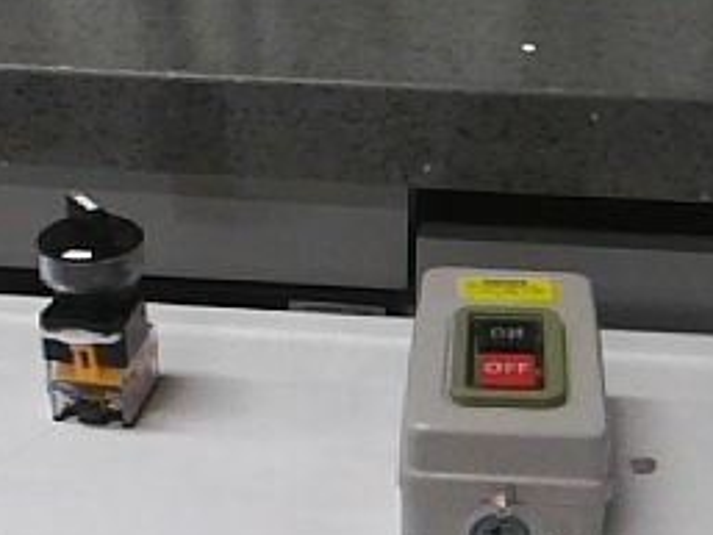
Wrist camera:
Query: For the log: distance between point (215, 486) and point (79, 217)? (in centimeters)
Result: They're about 9.6 centimeters apart.
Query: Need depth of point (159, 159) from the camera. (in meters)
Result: Depth: 0.492 meters.
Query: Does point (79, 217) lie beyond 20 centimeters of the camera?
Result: yes
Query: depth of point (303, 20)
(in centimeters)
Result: Estimated at 54.3 centimeters.
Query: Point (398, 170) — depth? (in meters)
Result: About 0.481 meters.
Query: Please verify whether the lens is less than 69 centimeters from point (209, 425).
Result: yes
